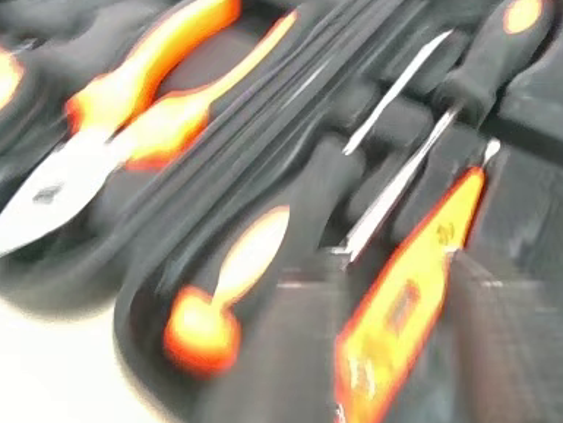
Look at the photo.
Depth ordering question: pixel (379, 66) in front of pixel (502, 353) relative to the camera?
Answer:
No.
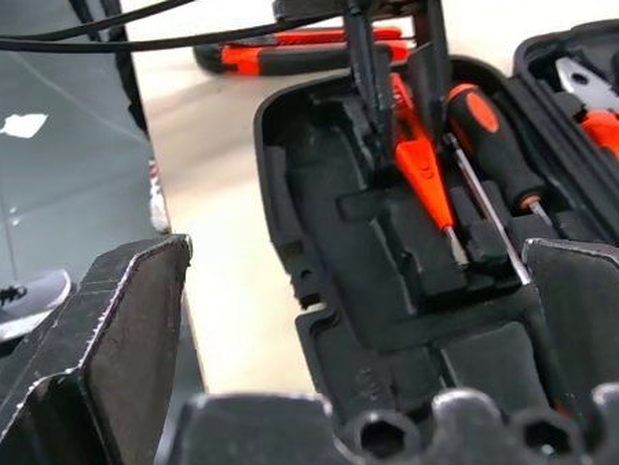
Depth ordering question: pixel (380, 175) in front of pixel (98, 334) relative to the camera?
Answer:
No.
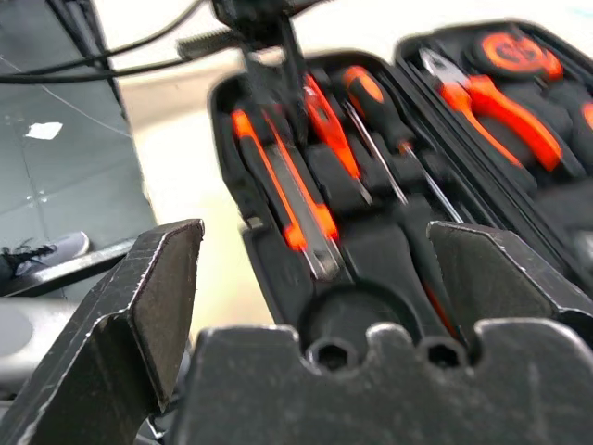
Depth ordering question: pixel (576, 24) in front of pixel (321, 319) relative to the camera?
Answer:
No.
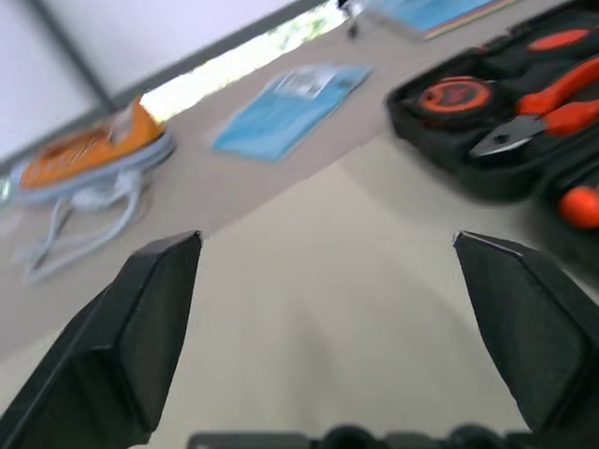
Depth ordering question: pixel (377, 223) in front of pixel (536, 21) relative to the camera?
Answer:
Yes.
